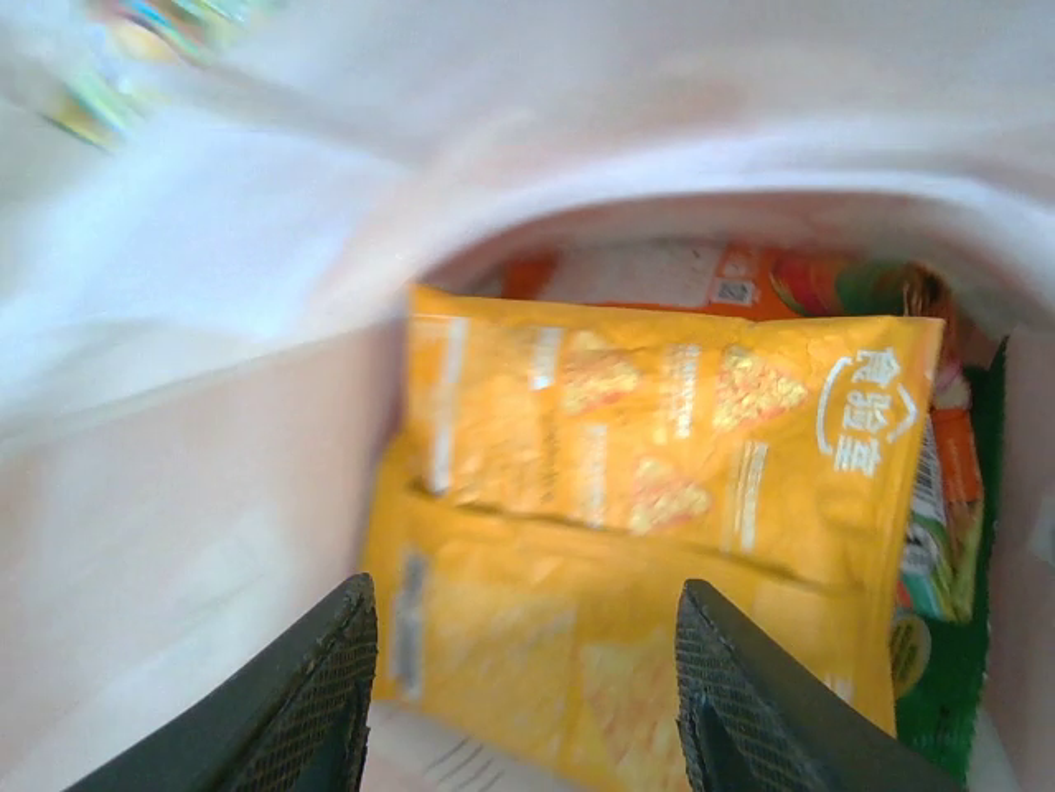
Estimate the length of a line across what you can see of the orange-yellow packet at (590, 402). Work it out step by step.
Physical size ~ 12.2 cm
Opposite edges: (409, 369), (913, 461)
Apparent size = sqrt((913 - 409)**2 + (461 - 369)**2) = 512 px
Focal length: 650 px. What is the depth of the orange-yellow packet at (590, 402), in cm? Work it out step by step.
Depth = focal length * physical size / apparent size = 650 * 12.2 / 512 = 15.5 cm
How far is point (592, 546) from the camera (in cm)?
16.1
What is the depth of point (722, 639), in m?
0.075
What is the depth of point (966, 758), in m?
0.163
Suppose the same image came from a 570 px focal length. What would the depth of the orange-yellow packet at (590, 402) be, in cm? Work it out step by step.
Depth = focal length * physical size / apparent size = 570 * 12.2 / 512 = 13.6 cm
